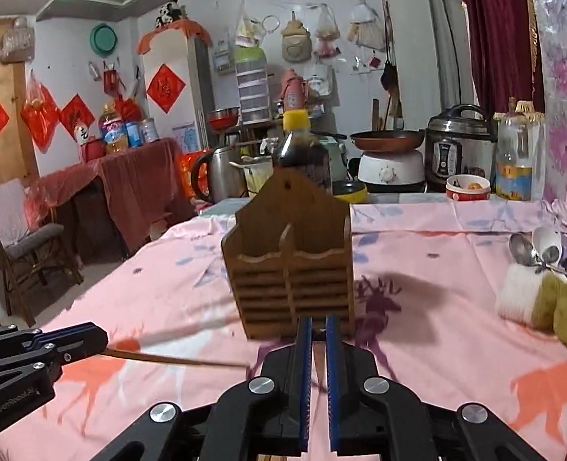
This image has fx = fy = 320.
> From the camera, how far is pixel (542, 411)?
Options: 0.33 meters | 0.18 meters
0.18 meters
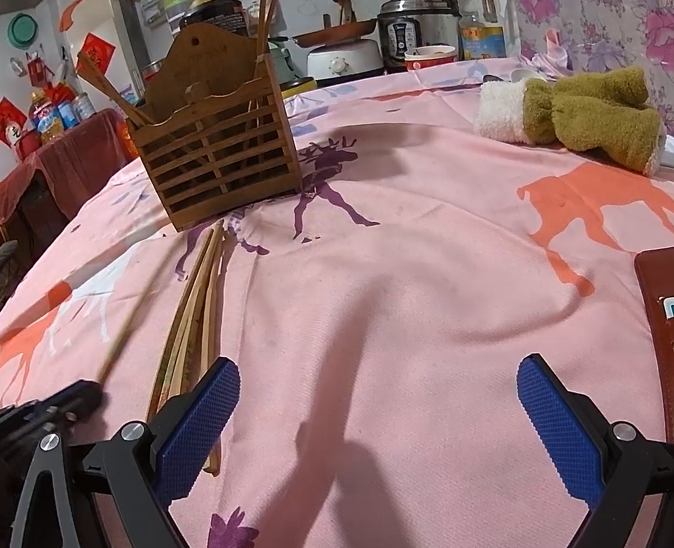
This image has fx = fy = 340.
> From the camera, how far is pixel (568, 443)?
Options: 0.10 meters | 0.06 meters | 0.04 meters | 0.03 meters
0.06 meters
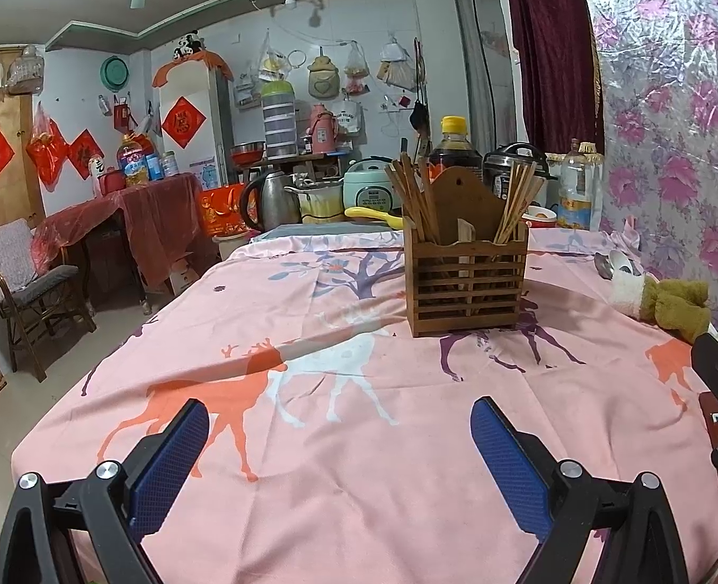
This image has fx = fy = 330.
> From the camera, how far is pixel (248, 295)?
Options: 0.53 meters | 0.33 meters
0.53 meters
